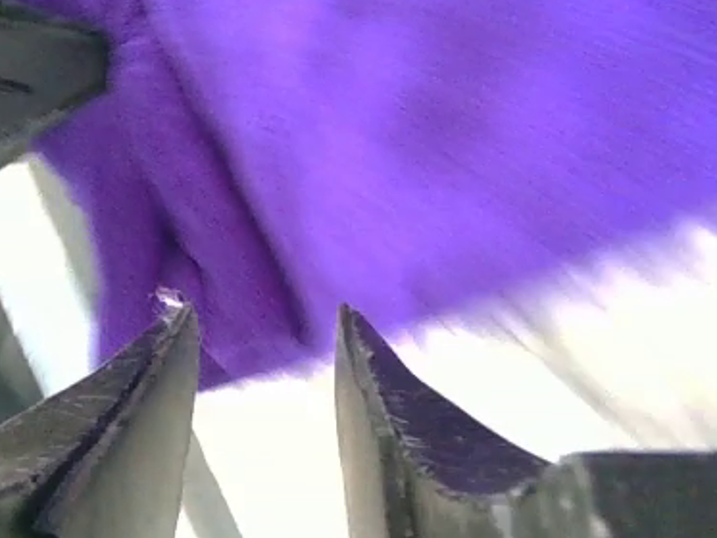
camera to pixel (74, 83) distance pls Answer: 20.7 centimetres
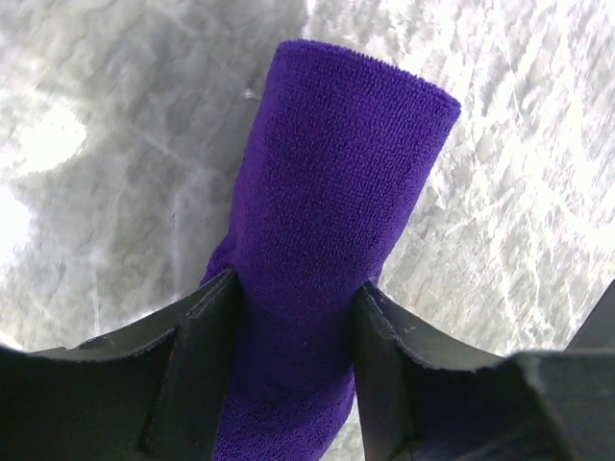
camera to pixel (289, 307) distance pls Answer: 11.8 centimetres
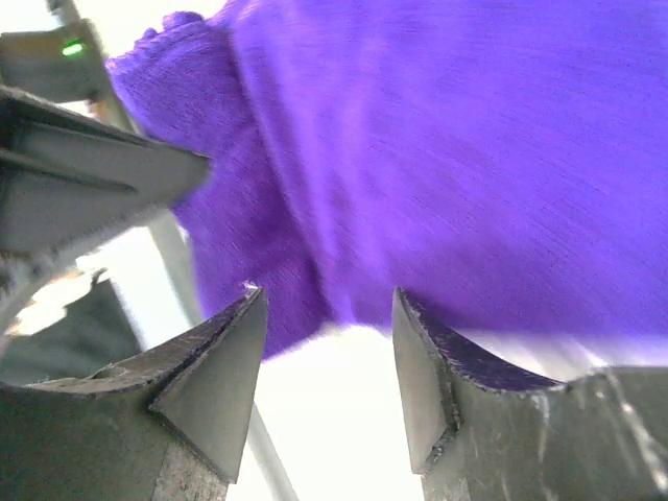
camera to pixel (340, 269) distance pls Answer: 18.6 centimetres
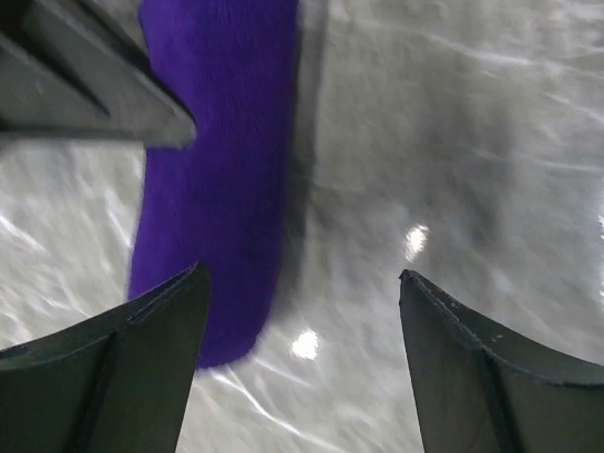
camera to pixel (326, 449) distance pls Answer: 22.5 centimetres
